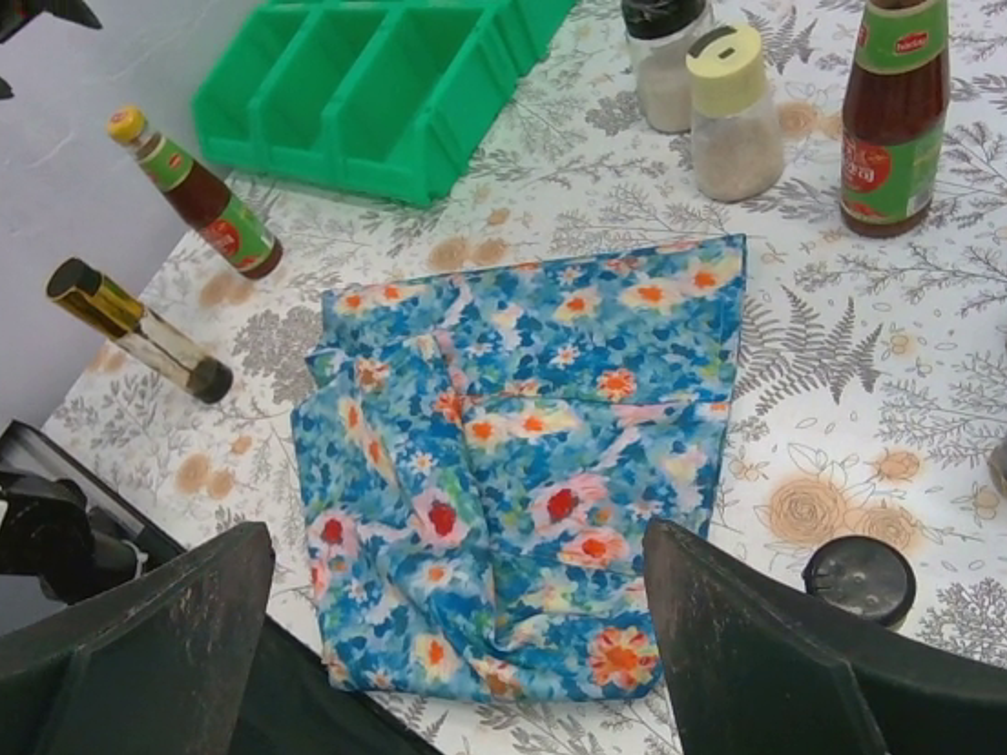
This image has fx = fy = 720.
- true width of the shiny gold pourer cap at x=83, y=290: 37 mm
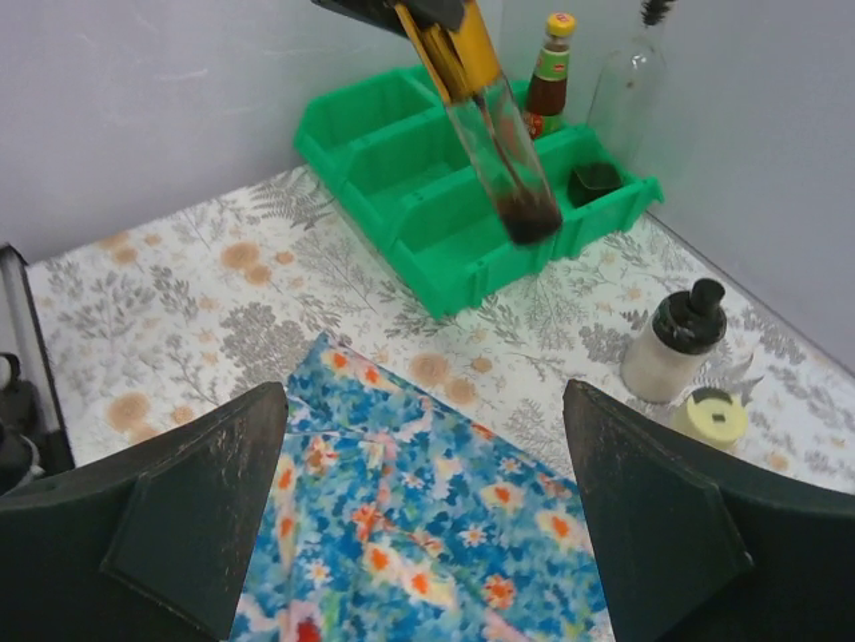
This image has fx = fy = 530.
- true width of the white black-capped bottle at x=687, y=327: 57 mm
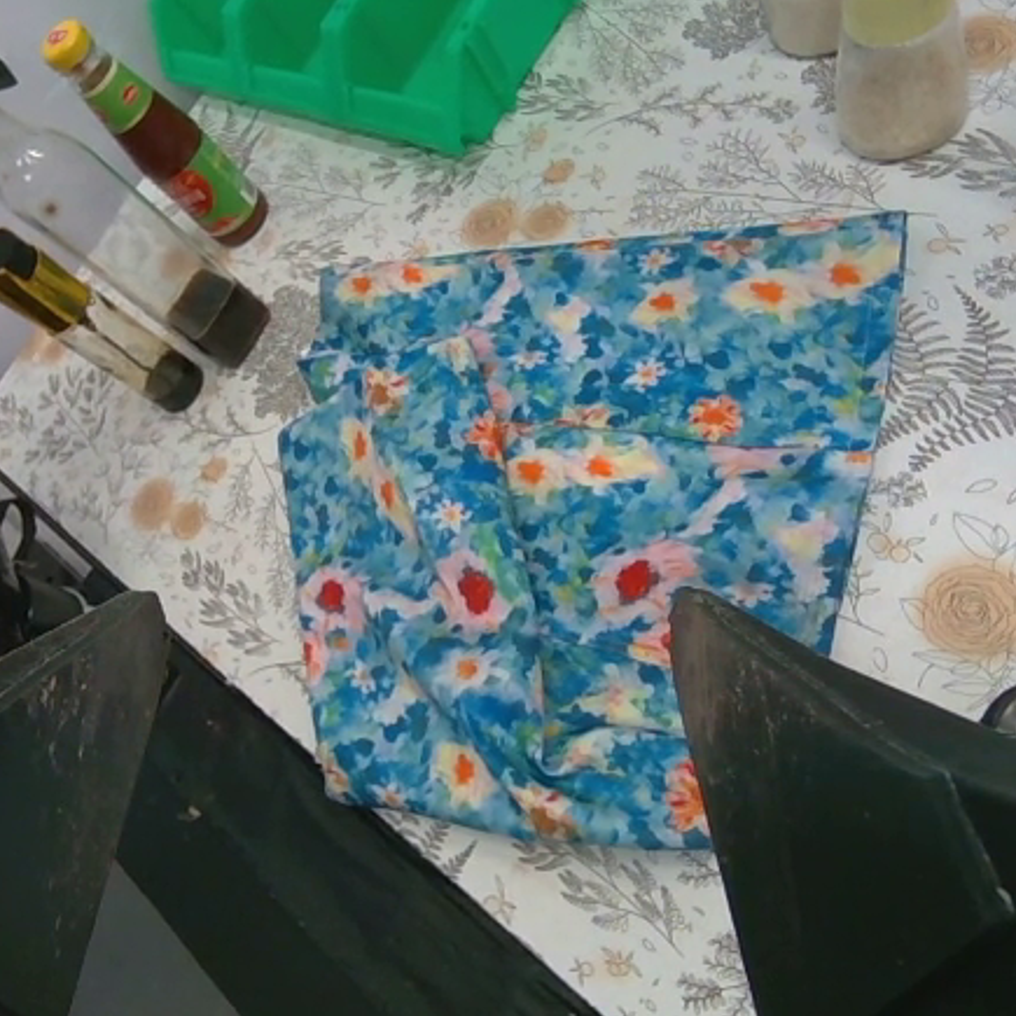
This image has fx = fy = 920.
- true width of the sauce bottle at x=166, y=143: 47 mm
